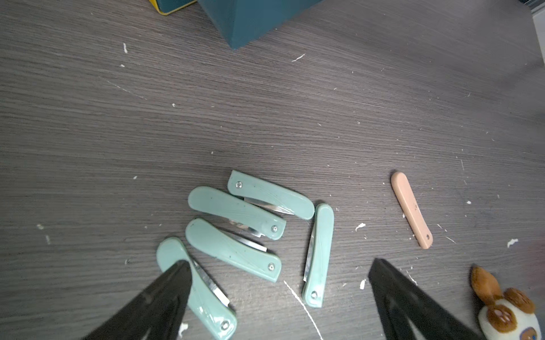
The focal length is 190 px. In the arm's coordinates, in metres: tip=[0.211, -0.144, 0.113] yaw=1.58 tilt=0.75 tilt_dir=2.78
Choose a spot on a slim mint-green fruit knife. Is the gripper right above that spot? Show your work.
Slim mint-green fruit knife: at (216, 242)
Where the gripper would land: (245, 242)
Gap right in the picture ≈ -0.026 m
Gap up in the picture ≈ 0.001 m
Picture right, in the arm's axes = (cos(yaw), sin(yaw)) = (cos(1.58), sin(1.58)) = (-0.009, 1.000)
Picture up, in the arm's axes = (-sin(yaw), cos(yaw)) = (-1.000, -0.009)
Move = gap right × picture right + gap up × picture up = -0.026 × (-0.009, 1.000) + 0.001 × (-1.000, -0.009) = (-0.001, -0.026) m
Target = tip + move = (0.211, -0.144) + (-0.001, -0.026) = (0.210, -0.170) m
Length of the move = √((-0.001)² + (-0.026)²) = 0.026 m
Lined up (within 0.02 m)? 0.026 ≥ 0.02, so no
